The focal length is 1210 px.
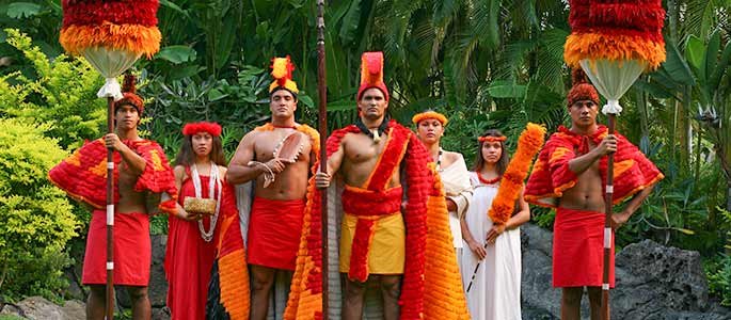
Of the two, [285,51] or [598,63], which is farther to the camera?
[285,51]

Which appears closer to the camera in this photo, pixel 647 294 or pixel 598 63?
pixel 598 63

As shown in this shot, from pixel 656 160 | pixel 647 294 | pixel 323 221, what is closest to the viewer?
pixel 323 221

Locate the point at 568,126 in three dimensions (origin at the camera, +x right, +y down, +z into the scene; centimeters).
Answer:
(195, -32, 1165)

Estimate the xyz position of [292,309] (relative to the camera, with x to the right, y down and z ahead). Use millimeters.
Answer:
(-418, 864, 6973)

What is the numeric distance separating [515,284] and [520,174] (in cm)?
85

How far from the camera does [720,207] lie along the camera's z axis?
11.4 metres

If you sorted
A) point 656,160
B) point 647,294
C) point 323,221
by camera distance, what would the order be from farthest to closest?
point 656,160
point 647,294
point 323,221

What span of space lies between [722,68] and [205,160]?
4909 millimetres

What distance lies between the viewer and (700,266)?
9.44 metres

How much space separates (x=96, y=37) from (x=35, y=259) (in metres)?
2.89

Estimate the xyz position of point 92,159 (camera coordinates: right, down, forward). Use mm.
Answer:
(-1644, -3, 7277)

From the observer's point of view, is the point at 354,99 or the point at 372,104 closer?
the point at 372,104

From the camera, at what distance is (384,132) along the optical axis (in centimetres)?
692

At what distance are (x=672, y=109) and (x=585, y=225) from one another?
594 centimetres

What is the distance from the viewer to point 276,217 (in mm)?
7281

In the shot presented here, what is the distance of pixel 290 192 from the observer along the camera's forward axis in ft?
24.0

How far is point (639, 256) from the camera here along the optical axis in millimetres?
9539

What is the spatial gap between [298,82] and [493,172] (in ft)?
15.6

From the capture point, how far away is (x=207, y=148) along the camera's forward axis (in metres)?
7.86

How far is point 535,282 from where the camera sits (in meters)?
9.83

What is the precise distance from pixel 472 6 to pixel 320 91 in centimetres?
655

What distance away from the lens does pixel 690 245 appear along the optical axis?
11.0 meters
